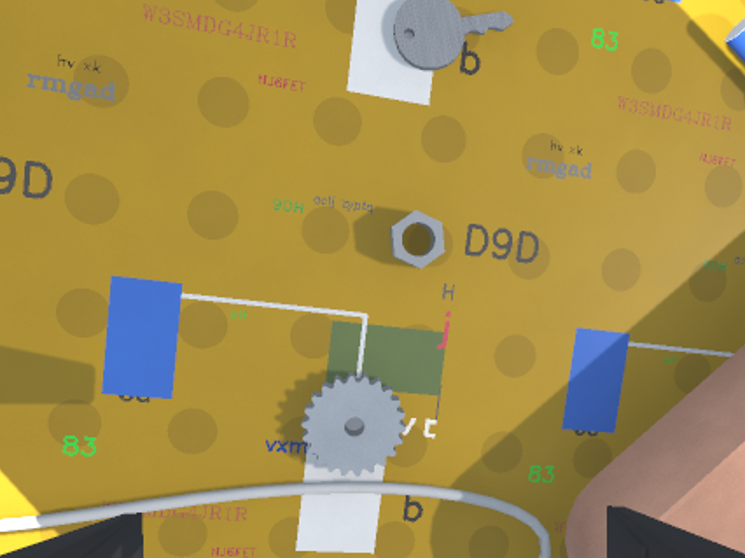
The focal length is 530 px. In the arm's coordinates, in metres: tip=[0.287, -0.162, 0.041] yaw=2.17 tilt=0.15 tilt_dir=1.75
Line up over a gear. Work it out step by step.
Gear: at (347, 441)
Spot straight below the gripper: (363, 419)
Error right in the picture ≈ -0.006 m
Error up in the picture ≈ -0.008 m
Picture right, in the arm's axes = (cos(yaw), sin(yaw)) = (cos(2.17), sin(2.17)) = (-0.564, 0.826)
Picture up, in the arm's axes = (-sin(yaw), cos(yaw)) = (-0.826, -0.564)
Move = error right × picture right + error up × picture up = -0.006 × (-0.564, 0.826) + (-0.008) × (-0.826, -0.564) = (0.010, 0.000) m
New position = tip + move = (0.287, -0.162) + (0.010, 0.000) = (0.297, -0.162) m
Length of the move = √(0.010² + 0.000²) = 0.010 m
Lined up before moving (within 0.02 m)? 0.010 < 0.02, so yes
